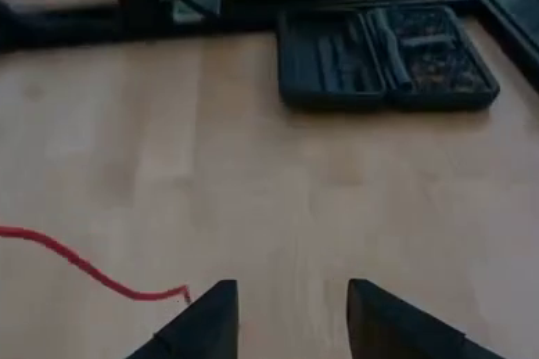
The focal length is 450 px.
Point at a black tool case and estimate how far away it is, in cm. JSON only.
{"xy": [370, 58], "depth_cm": 41.1}
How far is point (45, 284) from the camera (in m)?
0.29
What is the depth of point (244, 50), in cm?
46.8
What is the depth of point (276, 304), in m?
0.27
